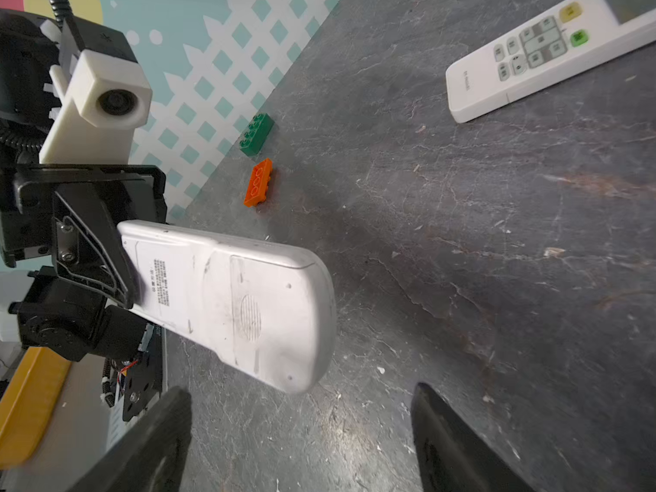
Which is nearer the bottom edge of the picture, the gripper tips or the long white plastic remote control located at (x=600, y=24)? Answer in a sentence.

The gripper tips are nearer the bottom of the picture than the long white plastic remote control located at (x=600, y=24).

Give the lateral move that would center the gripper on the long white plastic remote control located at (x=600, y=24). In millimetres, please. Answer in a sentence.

Centering the tool tip on the long white plastic remote control located at (x=600, y=24) calls for a sideways translation of 178 millimetres right.

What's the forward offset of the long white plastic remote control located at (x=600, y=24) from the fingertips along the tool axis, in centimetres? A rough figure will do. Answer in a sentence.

The forward distance from the fingertips along the gripper's axis to the long white plastic remote control located at (x=600, y=24) is 14 centimetres.

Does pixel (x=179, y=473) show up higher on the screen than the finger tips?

No.

